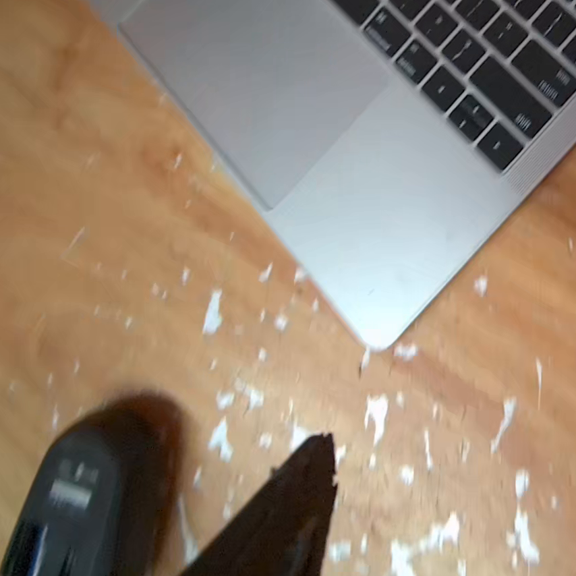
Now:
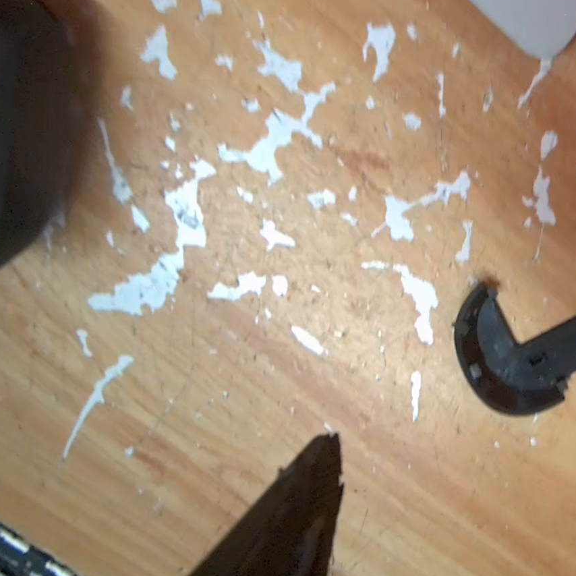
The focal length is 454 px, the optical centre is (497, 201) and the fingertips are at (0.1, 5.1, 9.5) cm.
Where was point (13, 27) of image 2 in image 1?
[124, 454]
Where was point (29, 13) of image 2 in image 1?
[135, 436]
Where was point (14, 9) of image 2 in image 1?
[126, 436]
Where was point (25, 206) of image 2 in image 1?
out of view
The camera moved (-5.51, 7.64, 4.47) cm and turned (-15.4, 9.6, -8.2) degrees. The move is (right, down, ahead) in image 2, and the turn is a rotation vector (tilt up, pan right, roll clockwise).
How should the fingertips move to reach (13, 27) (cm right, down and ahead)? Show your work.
In image 1: (124, 454)
Lens distortion: small, but non-square pixels can throw off triangulation
Estimated depth ≈ 14.4 cm
Right of the camera ≈ -15.4 cm
Down from the camera ≈ -5.1 cm
Offset = (right, down, depth) - fingertips = (-15.4, -5.1, 14.4) - (0.1, 5.1, 9.5) = (-15.5, -10.2, 4.9) cm
Would closing now pinch that exact spot? no
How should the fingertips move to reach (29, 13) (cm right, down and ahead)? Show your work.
In image 1: (135, 436)
Lens distortion: small, but non-square pixels can throw off triangulation
Estimated depth ≈ 14.9 cm
Right of the camera ≈ -15.4 cm
Down from the camera ≈ -5.8 cm
Offset = (right, down, depth) - fingertips = (-15.4, -5.8, 14.9) - (0.1, 5.1, 9.5) = (-15.5, -10.9, 5.4) cm
Would closing now pinch that exact spot? no
